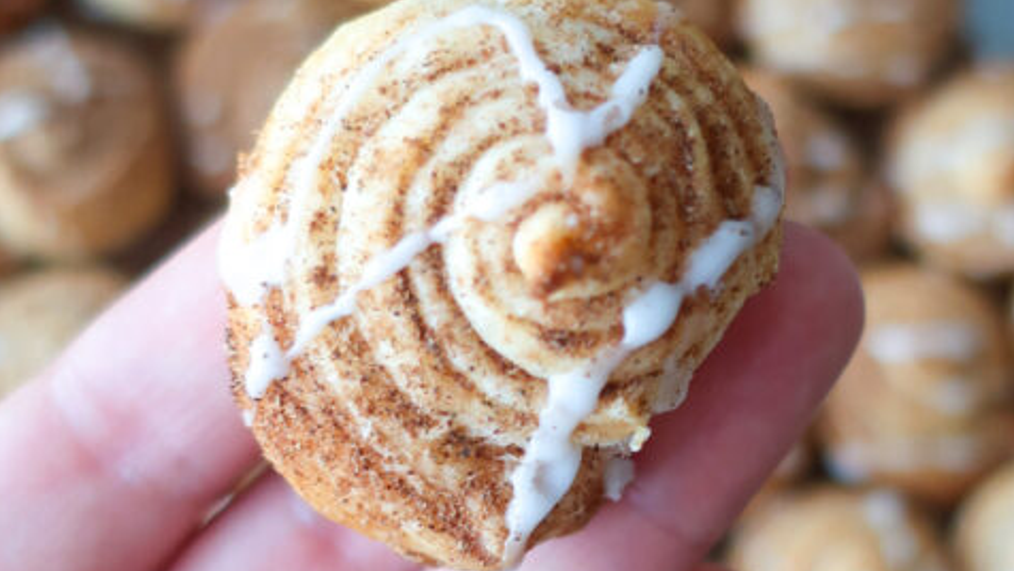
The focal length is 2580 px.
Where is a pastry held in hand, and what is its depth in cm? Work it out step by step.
Position in the image: (491, 258)
Edges: (309, 499), (674, 18)
Size in the image = sqrt((674 - 309)**2 + (499 - 18)**2) = 604 px
Physical size ~ 4.8 cm
Distance from the camera = focal length * physical size / size in the image = 2580 * 4.8 / 604 = 20.5 cm
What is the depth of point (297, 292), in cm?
20.7
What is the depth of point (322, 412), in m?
0.210
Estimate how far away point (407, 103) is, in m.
0.204
